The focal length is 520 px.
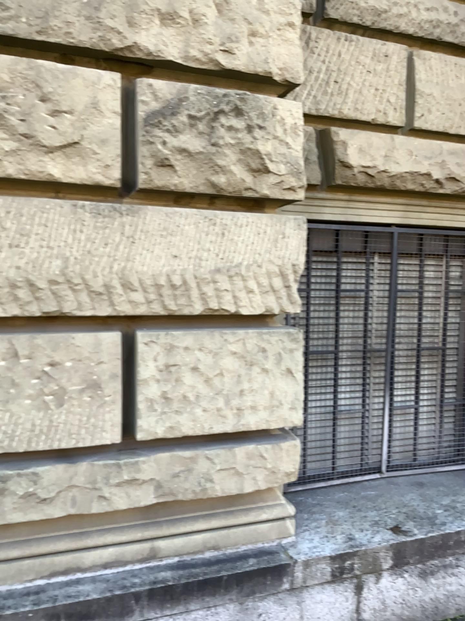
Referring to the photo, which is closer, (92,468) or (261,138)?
(92,468)

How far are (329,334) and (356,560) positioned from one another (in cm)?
124

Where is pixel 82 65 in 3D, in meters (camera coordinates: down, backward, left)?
(-0.94, -2.05, 0.59)

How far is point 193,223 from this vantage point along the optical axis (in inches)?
84.0

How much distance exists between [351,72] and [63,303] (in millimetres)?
1958

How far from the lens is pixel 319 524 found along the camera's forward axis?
2.54 meters

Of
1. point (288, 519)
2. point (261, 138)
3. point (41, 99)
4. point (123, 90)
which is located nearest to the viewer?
point (41, 99)

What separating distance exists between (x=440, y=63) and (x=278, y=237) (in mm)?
1673

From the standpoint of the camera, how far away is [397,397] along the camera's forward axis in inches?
131

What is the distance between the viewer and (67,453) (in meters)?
2.02

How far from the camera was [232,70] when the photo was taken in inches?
86.7

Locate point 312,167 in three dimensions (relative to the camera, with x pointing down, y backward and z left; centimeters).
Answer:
(-72, -275, -43)

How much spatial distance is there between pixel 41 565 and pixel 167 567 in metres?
0.50

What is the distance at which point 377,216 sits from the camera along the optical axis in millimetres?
2908

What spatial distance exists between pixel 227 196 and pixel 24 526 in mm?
1551

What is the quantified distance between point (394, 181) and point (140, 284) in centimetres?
161

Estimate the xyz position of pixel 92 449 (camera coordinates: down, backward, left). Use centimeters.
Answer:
(57, -205, 55)

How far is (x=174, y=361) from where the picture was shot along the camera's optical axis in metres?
2.12

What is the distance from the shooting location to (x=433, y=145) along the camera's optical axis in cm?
293

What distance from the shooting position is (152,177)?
2.07 m

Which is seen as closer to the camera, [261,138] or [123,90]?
[123,90]

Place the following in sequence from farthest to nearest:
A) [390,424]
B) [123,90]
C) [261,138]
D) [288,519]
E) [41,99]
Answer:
[390,424] > [288,519] > [261,138] > [123,90] > [41,99]

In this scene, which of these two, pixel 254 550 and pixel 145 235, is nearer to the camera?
pixel 145 235
